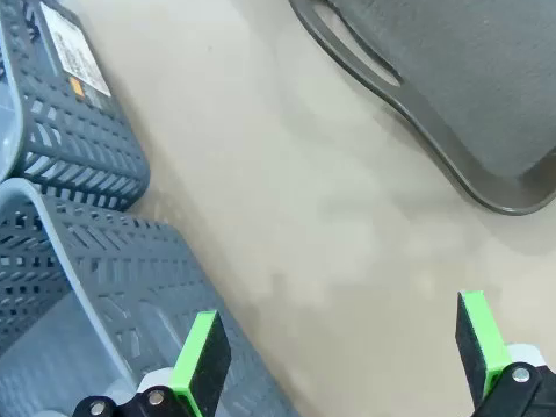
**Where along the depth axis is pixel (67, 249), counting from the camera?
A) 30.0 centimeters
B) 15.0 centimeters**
B) 15.0 centimeters

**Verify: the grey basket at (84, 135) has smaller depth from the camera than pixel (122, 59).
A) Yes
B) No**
A) Yes

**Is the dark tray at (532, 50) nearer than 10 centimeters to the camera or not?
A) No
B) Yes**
A) No

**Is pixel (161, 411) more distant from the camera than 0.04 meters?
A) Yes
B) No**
A) Yes

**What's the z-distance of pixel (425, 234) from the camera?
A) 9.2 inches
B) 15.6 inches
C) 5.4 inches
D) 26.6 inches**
A) 9.2 inches

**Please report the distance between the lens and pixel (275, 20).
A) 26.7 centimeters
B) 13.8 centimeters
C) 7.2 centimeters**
A) 26.7 centimeters

